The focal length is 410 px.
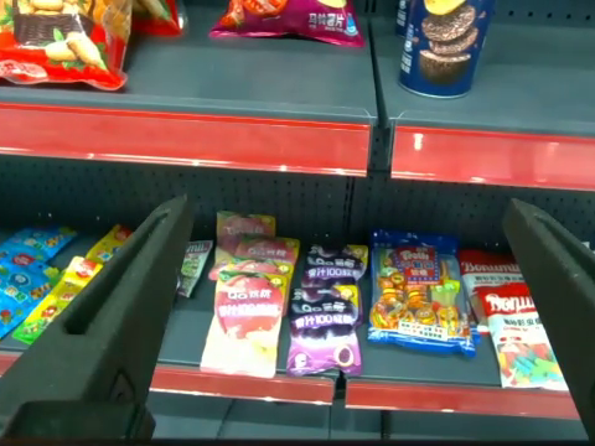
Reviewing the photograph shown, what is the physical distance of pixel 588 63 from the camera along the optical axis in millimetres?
407

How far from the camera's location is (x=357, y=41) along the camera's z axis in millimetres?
438

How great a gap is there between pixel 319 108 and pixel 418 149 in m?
0.082

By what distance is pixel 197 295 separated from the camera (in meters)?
0.701

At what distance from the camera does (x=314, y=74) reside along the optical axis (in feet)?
1.221

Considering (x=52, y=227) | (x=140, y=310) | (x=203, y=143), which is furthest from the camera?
(x=52, y=227)

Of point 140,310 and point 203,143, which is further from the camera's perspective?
point 203,143

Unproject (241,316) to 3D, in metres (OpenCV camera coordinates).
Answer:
(-0.085, 0.146, 0.631)

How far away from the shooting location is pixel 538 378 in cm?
56.4

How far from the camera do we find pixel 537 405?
57.0 centimetres

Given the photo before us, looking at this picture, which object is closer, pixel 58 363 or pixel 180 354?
pixel 58 363

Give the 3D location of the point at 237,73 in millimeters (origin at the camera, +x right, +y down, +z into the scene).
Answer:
(-53, -135, 370)

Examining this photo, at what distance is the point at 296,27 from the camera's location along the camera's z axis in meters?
0.440

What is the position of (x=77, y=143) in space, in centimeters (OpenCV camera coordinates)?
(-17.5, -6.4, 33.3)

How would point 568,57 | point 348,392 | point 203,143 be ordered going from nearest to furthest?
point 203,143
point 568,57
point 348,392

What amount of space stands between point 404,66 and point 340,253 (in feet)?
1.441

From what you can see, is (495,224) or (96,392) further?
(495,224)

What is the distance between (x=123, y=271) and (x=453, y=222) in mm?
730

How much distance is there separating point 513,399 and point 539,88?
45.3 centimetres

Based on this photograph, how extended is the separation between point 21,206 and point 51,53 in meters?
0.588

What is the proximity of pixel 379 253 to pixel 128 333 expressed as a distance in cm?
65.3

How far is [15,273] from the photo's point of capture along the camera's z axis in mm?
751

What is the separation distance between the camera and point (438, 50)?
0.317 m
